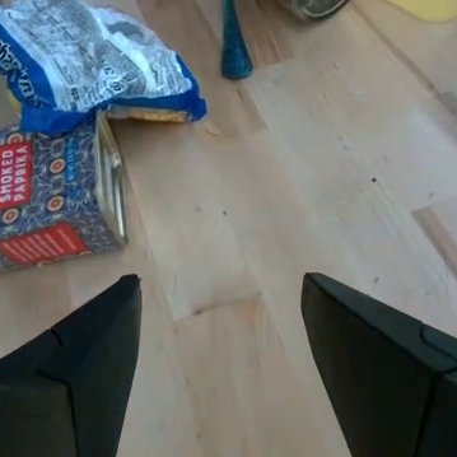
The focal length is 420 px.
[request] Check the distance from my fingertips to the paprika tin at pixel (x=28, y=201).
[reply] I estimate 4.7 in.
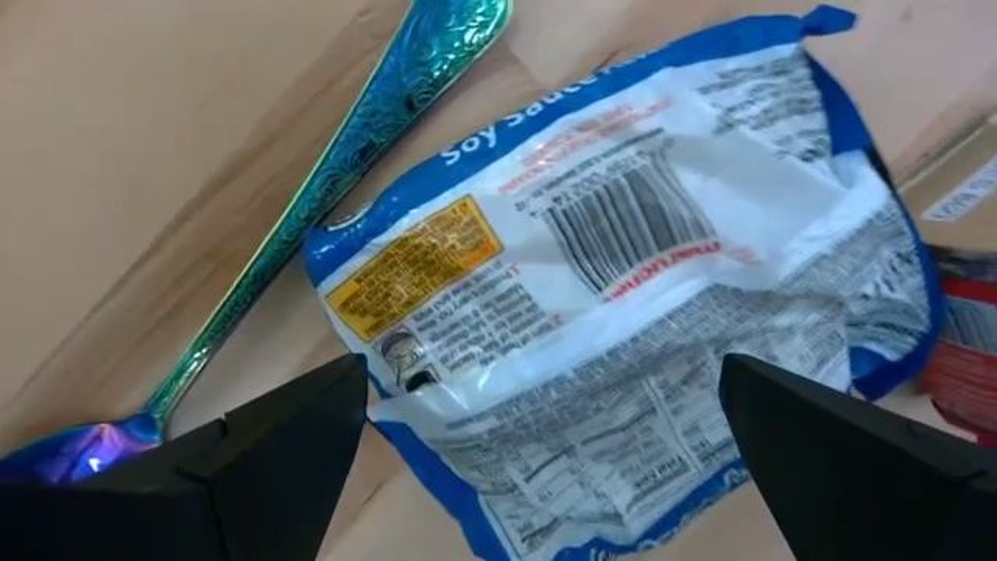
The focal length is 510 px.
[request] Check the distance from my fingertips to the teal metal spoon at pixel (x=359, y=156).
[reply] I estimate 2.6 in.
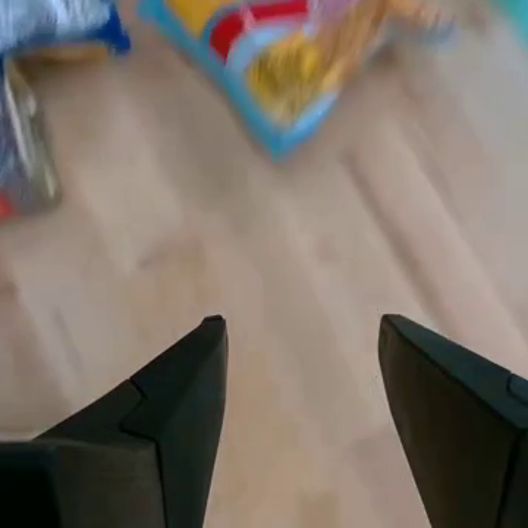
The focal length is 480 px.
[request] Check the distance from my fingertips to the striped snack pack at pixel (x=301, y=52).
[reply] I estimate 6.4 in.
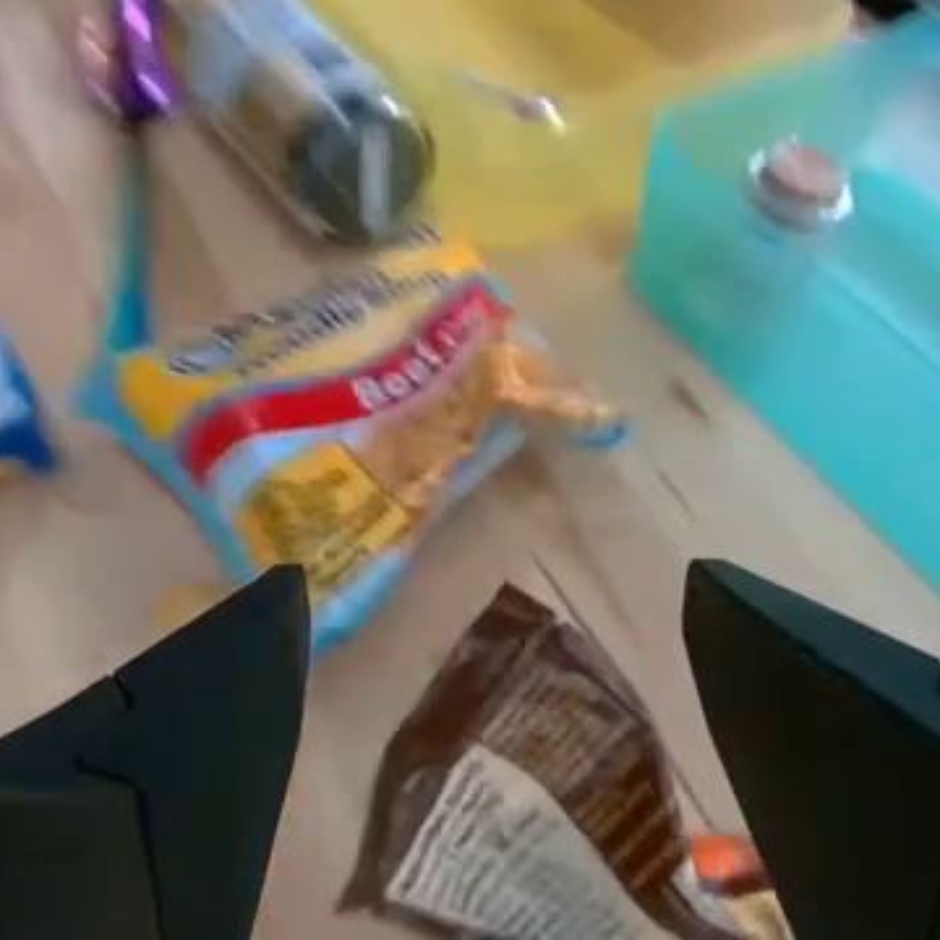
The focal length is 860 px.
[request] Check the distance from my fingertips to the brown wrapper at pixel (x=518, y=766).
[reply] I estimate 3.7 in.
